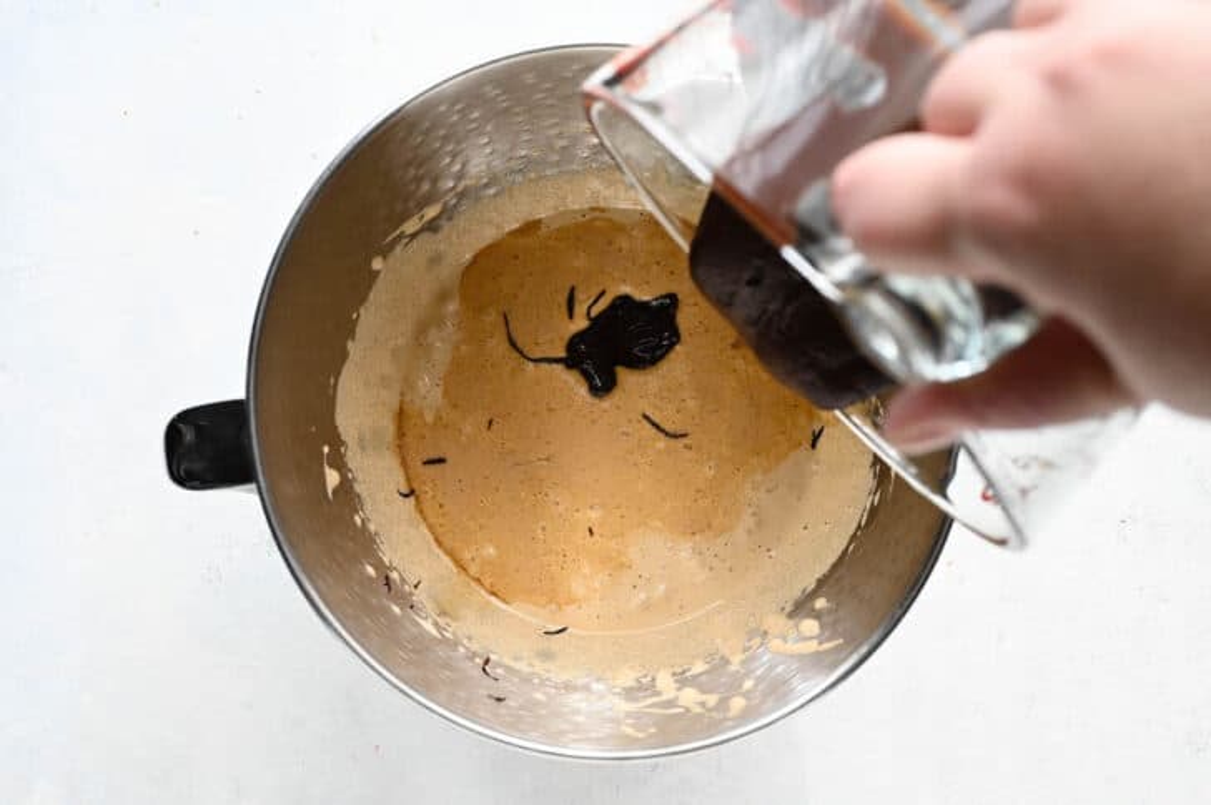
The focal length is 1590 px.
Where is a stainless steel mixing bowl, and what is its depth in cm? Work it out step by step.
Pixel: (300, 424)
Endpoints: (306, 198), (726, 737)
Size in pixels = √((726 − 306)² + (737 − 198)²) = 683 px
Actual size ≈ 22.0 cm
Depth = focal length × actual size ÷ size in pixels = 1590 × 22.0 ÷ 683 = 51.2 cm
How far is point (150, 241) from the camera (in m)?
0.580
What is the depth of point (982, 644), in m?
0.564
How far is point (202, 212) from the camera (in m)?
0.578
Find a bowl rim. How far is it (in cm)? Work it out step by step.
Pixel: (376, 662)
Endpoints: (286, 228), (726, 742)
Size in pixels = √((726 − 286)² + (742 − 228)²) = 677 px
Actual size ≈ 20.2 cm
Depth = focal length × actual size ÷ size in pixels = 1590 × 20.2 ÷ 677 = 47.4 cm
